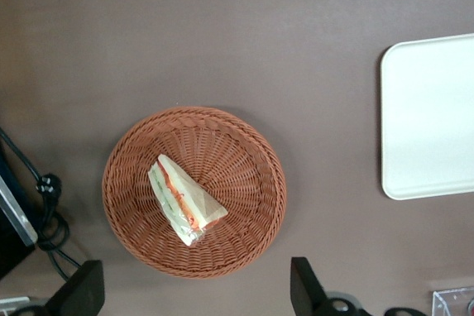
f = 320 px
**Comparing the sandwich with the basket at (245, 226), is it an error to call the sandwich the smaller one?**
No.

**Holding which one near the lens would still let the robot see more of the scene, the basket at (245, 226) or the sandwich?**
The sandwich.

